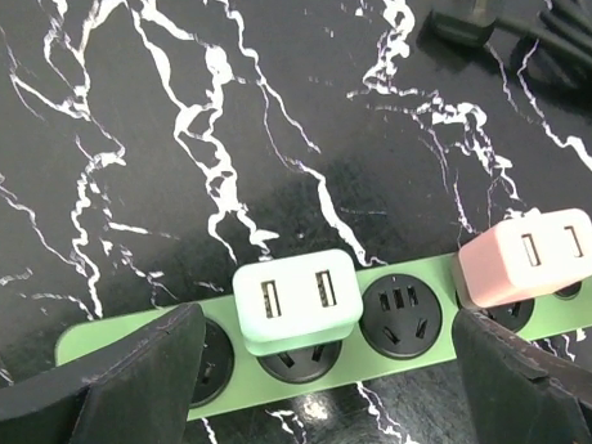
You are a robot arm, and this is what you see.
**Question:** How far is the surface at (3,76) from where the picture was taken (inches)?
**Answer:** That's 10.2 in.

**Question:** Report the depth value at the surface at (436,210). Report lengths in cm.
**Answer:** Roughly 25.6 cm.

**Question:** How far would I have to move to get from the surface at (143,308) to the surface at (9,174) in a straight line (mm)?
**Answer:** 90 mm

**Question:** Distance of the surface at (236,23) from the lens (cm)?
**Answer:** Depth: 27.8 cm.

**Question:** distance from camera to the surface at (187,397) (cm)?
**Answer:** About 13.4 cm from the camera.

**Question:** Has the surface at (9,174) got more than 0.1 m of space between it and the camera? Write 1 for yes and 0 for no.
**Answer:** 1

